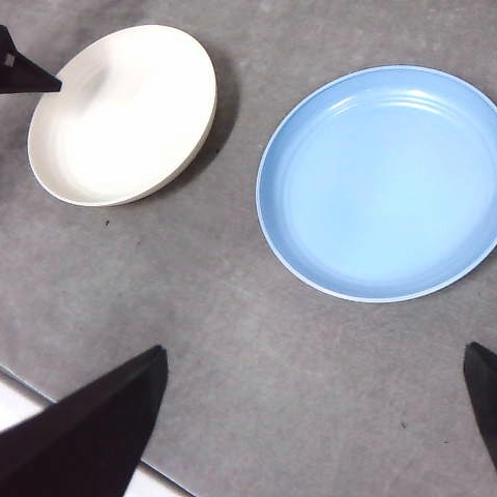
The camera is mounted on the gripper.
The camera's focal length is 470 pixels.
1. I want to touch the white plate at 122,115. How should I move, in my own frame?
19.5 cm left; 2.5 cm up; 38.5 cm forward
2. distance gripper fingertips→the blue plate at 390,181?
approx. 27.3 cm
